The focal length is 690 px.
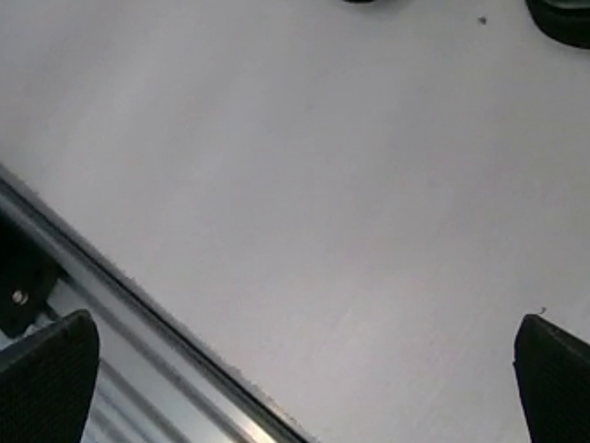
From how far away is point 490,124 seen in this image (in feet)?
1.246

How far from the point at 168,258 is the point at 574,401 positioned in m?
0.398

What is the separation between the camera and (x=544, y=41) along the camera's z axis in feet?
1.219

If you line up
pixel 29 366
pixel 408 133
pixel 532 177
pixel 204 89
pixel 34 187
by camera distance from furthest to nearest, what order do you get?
1. pixel 34 187
2. pixel 204 89
3. pixel 408 133
4. pixel 532 177
5. pixel 29 366

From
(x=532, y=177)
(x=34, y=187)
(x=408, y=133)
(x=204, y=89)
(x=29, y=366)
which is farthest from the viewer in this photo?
(x=34, y=187)

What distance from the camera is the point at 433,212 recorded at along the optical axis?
15.31 inches

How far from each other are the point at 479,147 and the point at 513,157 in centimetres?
2.0

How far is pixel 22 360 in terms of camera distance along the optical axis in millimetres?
110

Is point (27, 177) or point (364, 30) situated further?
point (27, 177)

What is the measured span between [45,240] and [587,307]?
0.400m

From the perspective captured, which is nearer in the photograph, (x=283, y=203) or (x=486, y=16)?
(x=486, y=16)

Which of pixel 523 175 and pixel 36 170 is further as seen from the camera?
pixel 36 170

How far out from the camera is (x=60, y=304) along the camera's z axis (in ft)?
1.738

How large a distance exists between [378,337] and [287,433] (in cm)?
8.4

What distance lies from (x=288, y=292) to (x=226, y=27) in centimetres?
19.6

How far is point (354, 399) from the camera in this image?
0.396 metres

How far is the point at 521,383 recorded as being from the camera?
14.0 cm

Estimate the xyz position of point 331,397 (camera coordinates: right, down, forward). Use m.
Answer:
(0.021, 0.104, 0.404)

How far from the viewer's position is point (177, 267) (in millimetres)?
480

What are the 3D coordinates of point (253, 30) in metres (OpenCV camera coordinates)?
(-0.028, -0.131, 0.479)

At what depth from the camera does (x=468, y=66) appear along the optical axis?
39.2 centimetres

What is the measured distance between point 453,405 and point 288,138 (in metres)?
0.194

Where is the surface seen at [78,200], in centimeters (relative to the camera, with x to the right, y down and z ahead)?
(-16.8, -1.6, 54.3)
